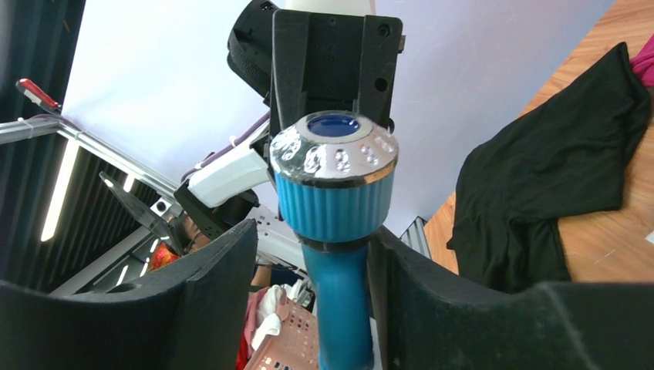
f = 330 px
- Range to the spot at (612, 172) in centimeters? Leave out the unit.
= 36.1
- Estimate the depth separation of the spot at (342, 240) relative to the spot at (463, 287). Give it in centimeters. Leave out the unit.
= 2.2
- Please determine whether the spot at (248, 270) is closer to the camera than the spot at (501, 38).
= yes
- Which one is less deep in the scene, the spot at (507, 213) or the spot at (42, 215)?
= spot at (507, 213)
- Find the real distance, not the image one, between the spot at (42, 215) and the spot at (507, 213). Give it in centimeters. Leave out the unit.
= 362.5
